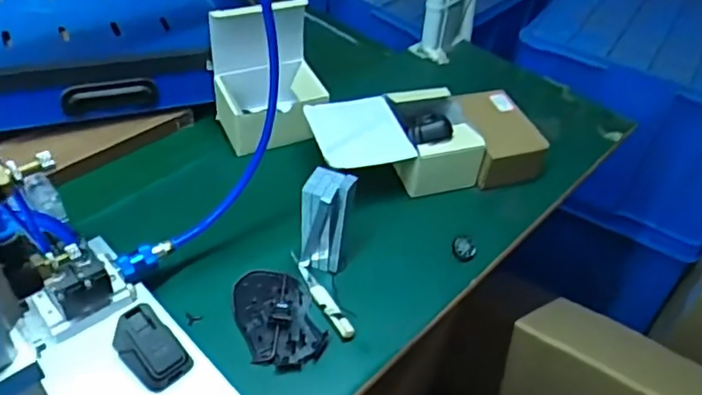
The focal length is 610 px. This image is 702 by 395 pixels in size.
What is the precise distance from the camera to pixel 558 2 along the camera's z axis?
1281mm

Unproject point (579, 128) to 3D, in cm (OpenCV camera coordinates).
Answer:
(31.5, -9.5, 83.6)

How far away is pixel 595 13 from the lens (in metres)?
1.202

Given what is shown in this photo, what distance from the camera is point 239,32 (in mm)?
711

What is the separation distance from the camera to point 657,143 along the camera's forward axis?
110.5cm

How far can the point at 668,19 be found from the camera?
1.186 m

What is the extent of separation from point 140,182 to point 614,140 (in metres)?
0.621

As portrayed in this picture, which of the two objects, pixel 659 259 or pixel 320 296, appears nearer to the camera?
pixel 320 296

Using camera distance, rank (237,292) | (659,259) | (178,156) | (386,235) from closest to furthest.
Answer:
(237,292) < (386,235) < (178,156) < (659,259)

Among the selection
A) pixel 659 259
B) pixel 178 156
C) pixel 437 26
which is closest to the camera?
pixel 178 156

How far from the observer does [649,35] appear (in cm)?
113.9

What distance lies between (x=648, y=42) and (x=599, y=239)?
44.6 cm

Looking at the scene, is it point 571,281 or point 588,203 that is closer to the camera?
point 588,203

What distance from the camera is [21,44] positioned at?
33.34 inches

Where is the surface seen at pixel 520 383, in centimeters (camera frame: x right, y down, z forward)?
(30.4, 33.4, 108.5)

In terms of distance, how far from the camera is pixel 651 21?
1176 millimetres

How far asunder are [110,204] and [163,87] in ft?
0.522

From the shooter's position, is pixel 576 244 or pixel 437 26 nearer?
pixel 437 26

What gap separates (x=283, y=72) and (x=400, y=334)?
1.300 feet

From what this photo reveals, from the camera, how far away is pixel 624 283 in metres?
1.346

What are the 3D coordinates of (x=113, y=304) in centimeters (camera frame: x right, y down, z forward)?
(-21.3, 9.6, 54.4)

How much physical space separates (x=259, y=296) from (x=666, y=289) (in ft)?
3.251

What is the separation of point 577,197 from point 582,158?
1.891ft
